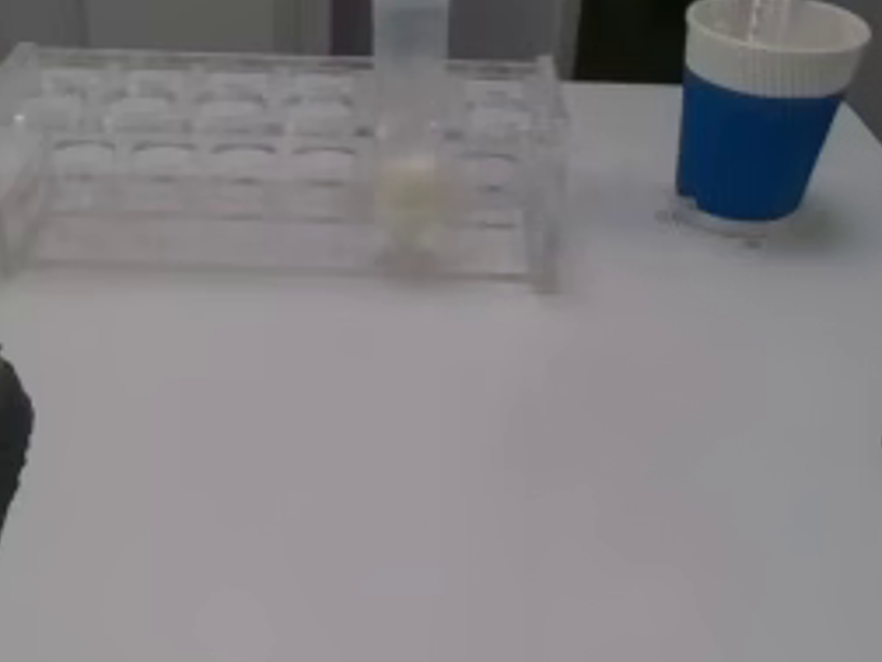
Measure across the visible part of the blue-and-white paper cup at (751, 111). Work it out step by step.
Real span ≈ 6.3 cm
Edges: (684, 107), (831, 117)
Apparent span = √((831 - 684)² + (117 - 107)²) = 147 px
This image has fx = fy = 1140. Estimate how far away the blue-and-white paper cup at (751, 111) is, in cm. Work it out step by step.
Distance from the camera = focal length · real span / apparent span = 1140 · 6.3 / 147 = 48.9 cm
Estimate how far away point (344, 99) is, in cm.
50.7
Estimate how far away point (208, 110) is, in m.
0.50
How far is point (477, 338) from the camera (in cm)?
45.5
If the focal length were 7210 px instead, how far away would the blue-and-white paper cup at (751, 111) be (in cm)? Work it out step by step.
Distance from the camera = focal length · real span / apparent span = 7210 · 6.3 / 147 = 309.0 cm
